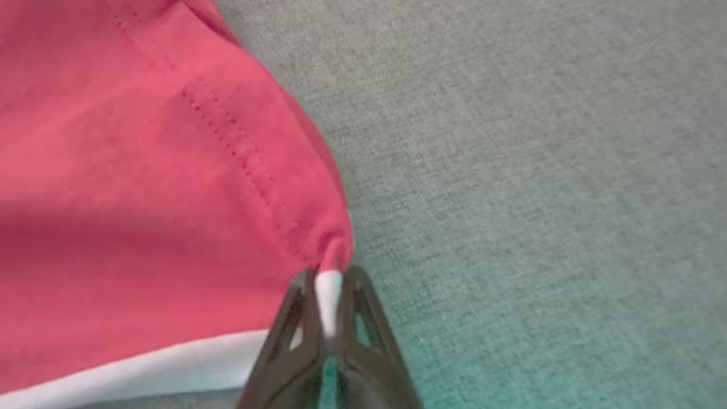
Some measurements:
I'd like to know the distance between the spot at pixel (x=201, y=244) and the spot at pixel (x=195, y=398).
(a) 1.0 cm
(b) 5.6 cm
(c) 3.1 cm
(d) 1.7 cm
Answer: c
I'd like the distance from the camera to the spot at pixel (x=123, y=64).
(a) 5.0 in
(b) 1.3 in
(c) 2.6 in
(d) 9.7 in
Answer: a
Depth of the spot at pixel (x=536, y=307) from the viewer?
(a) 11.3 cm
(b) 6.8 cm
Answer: a
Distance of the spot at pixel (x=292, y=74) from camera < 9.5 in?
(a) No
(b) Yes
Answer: b
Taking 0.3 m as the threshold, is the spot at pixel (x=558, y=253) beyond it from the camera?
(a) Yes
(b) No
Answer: b
